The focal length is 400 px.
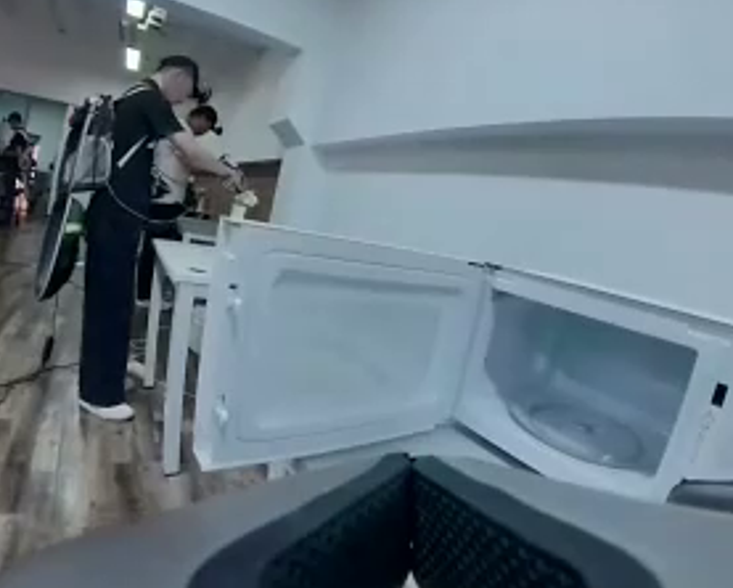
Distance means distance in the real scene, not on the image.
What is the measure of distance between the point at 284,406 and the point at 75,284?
11.743 feet

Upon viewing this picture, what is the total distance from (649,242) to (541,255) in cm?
38.6

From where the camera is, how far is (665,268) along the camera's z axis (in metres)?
0.982

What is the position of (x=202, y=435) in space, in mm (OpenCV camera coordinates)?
(-162, 139, 377)

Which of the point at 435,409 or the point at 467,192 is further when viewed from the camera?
the point at 467,192

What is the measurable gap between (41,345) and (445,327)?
2.502 meters

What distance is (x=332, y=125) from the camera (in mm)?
2380

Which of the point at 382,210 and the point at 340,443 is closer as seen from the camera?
the point at 340,443

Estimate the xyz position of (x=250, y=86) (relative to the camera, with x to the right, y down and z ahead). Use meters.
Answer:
(-1.134, -1.943, 3.471)

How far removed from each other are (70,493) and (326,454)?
1.247 meters

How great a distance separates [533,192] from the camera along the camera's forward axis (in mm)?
1374

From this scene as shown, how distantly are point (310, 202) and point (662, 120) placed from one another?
2183mm

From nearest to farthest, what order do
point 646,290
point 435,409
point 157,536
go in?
point 157,536 < point 435,409 < point 646,290

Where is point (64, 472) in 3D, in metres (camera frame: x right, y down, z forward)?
(-1.065, 0.632, 1.200)

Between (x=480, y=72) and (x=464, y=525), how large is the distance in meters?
1.700

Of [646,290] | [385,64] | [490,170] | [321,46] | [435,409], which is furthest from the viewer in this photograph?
[321,46]

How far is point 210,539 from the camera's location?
0.071 m

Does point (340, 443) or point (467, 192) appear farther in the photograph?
point (467, 192)

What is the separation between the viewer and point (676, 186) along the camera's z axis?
956 mm

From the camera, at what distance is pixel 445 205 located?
68.35 inches

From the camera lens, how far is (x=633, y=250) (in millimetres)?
1064

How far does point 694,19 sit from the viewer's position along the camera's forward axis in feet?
2.493

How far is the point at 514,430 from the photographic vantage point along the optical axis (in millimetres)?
494
